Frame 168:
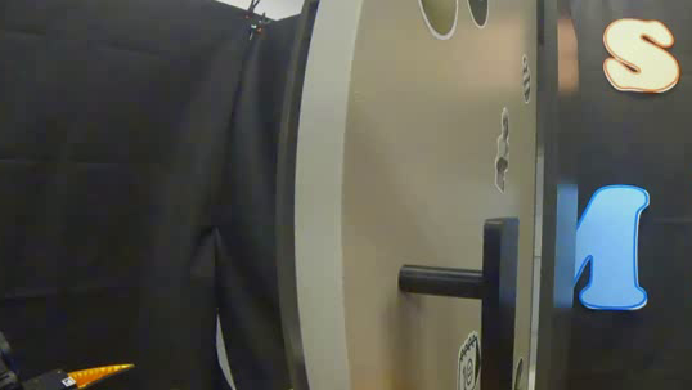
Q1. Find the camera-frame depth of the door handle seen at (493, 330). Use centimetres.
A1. Approximately 10.8 cm

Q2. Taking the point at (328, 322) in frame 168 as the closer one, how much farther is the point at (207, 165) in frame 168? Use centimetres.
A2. Approximately 97.1 cm

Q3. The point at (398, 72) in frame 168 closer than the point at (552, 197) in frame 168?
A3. Yes

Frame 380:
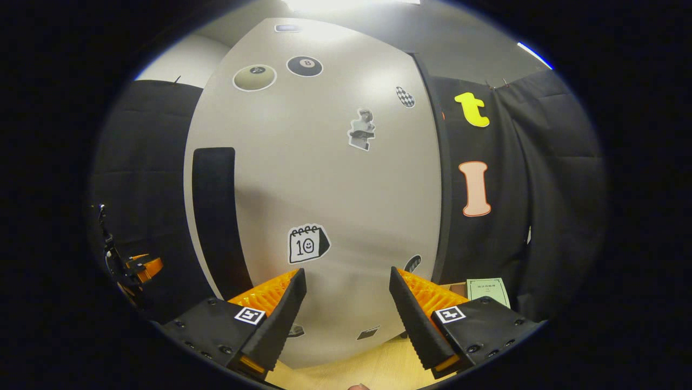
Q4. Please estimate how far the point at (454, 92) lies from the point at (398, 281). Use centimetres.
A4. Approximately 107.1 cm

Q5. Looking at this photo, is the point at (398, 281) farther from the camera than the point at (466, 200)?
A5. No

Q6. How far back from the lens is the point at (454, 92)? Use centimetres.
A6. Approximately 64.6 cm

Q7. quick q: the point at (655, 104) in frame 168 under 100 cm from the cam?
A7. Yes

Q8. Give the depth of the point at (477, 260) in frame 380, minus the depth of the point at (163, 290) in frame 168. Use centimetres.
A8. -51.8 cm

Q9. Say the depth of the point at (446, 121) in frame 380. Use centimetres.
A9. Approximately 66.3 cm

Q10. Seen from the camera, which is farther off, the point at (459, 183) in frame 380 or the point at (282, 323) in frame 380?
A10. The point at (459, 183) in frame 380

